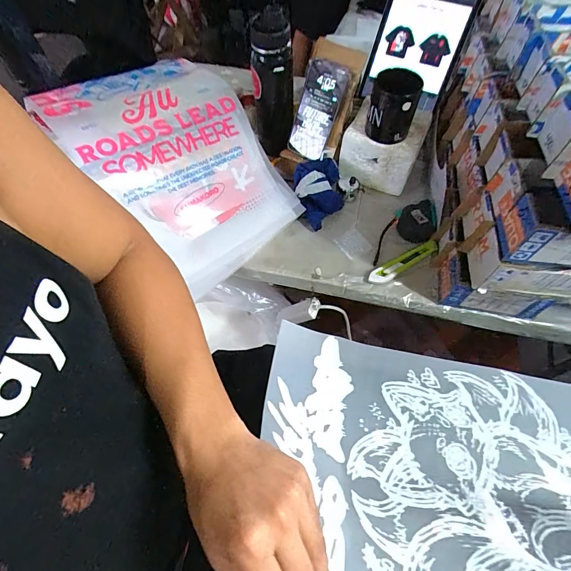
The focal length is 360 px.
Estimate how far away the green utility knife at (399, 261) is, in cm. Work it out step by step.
Edge pixels: (367, 282), (437, 243)
Actual span parallel to the image plane ≈ 14.5 cm
Span in pixels = √((437 − 367)² + (282 − 243)²) = 80 px
Distance = focal length × actual span / span in pixels = 360 × 14.5 / 80 = 65.2 cm
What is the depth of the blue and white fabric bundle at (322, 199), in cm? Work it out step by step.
Edge pixels: (318, 159), (318, 230)
Actual span parallel to the image plane ≈ 13.9 cm
Span in pixels = 230 − 159 = 71 px
Distance = focal length × actual span / span in pixels = 360 × 13.9 / 71 = 70.5 cm
